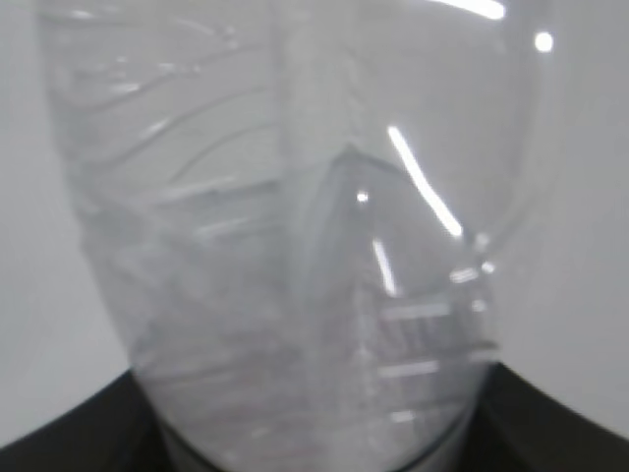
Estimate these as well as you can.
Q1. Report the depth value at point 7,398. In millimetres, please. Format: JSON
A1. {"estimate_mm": 226}

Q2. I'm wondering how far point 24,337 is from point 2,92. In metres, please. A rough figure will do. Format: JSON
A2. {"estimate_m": 0.15}

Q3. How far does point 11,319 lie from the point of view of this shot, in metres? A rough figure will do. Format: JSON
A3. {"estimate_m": 0.21}

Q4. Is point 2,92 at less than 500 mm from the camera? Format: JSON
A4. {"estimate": true}

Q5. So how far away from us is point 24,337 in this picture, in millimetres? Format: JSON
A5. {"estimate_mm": 205}

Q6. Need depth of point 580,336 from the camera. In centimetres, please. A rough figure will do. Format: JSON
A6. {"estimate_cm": 27}

